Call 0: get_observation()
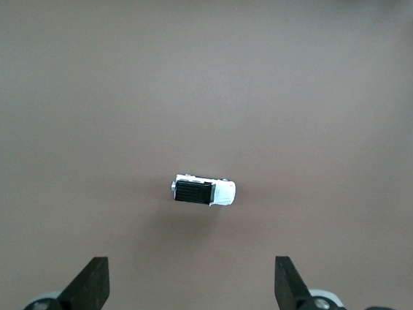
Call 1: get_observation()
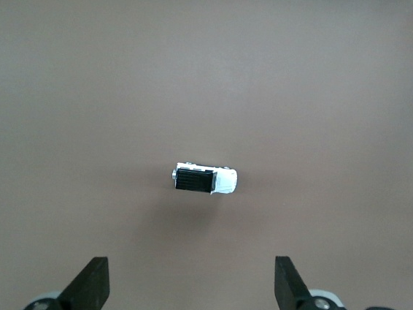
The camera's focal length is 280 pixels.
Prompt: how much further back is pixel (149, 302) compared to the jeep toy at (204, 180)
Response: about 8.7 centimetres

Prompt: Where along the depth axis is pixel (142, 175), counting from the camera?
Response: about 60.6 centimetres

